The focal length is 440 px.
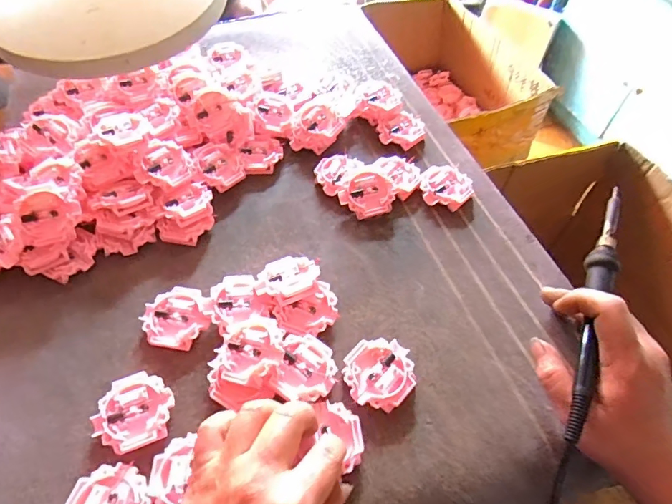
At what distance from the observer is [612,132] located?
1.36 meters

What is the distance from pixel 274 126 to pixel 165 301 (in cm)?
23.3

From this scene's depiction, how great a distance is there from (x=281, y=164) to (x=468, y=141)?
501 mm

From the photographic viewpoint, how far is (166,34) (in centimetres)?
21.2

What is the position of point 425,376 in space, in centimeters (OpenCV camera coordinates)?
(7.1, 9.9, 35.1)

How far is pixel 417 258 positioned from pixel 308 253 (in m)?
0.10

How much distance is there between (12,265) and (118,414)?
0.17 metres

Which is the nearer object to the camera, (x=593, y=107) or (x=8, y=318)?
(x=8, y=318)

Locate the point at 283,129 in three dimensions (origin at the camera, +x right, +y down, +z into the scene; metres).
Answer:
(-0.059, -0.138, 0.500)

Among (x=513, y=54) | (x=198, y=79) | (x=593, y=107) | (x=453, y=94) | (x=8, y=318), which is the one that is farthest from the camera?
(x=593, y=107)

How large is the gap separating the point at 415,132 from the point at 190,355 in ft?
1.11

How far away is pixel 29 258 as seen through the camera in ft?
1.28

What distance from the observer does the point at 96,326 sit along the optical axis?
0.38 metres

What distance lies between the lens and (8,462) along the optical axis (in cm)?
31.5

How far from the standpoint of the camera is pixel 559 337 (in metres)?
0.37

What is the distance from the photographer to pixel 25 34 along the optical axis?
0.682 feet

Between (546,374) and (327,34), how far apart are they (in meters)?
0.55

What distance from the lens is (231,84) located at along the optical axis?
505 mm

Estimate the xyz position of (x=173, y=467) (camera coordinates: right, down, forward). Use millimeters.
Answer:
(-110, 146, 300)

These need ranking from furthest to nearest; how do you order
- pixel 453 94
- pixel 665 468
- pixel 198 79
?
pixel 453 94
pixel 198 79
pixel 665 468

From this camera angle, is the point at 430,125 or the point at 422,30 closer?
the point at 430,125

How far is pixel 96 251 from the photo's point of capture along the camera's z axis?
1.351 ft

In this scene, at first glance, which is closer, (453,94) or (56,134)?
(56,134)
